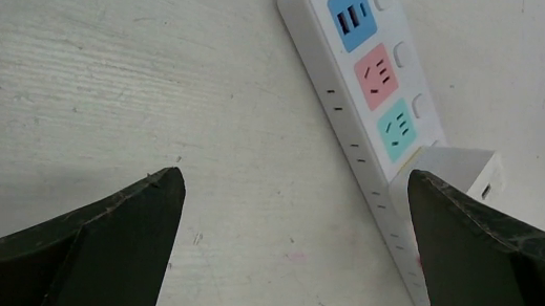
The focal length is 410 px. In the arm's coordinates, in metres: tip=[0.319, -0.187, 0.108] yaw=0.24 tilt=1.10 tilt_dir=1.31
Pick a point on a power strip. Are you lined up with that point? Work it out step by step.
Power strip: at (343, 16)
Going straight down, the gripper lands at: (182, 167)
Offset right in the image ≈ 0.082 m
Offset up in the image ≈ 0.088 m
Image right, in the arm's axes = (cos(yaw), sin(yaw)) = (cos(0.24), sin(0.24)) = (0.971, 0.238)
Image up, in the arm's axes = (-sin(yaw), cos(yaw)) = (-0.238, 0.971)
Move = offset right * image right + offset up * image up = 0.082 * (0.971, 0.238) + 0.088 * (-0.238, 0.971) = (0.059, 0.105) m
Target = tip + move = (0.319, -0.187) + (0.059, 0.105) = (0.378, -0.082) m
Distance to move = sqrt(0.059^2 + 0.105^2) = 0.120 m
Lined up (within 0.02 m)? 0.120 >= 0.02, so no
